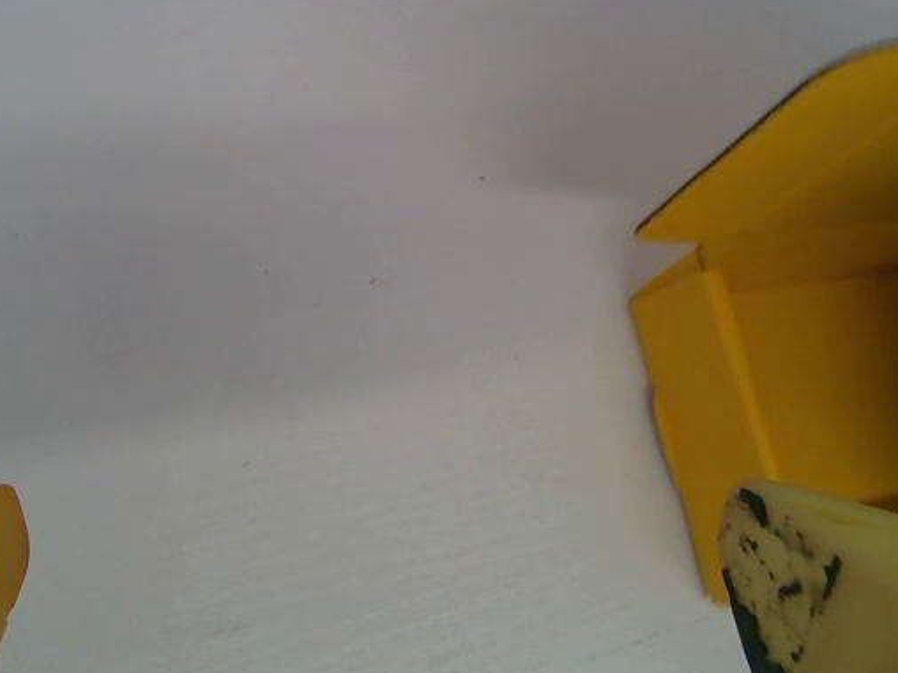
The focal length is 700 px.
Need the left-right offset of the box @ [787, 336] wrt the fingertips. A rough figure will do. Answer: 6 inches right.
